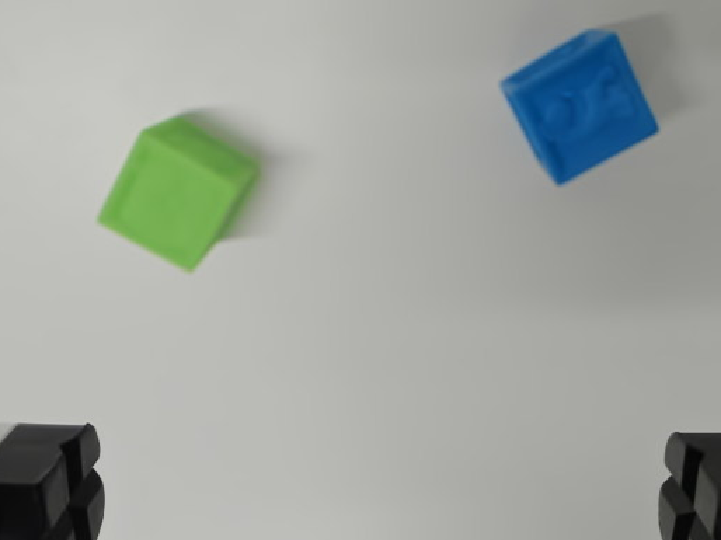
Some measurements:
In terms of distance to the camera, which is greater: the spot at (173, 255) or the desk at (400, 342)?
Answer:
The desk at (400, 342).
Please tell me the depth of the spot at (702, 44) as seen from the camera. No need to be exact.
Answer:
Around 37cm.
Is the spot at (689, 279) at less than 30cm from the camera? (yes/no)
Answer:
No.
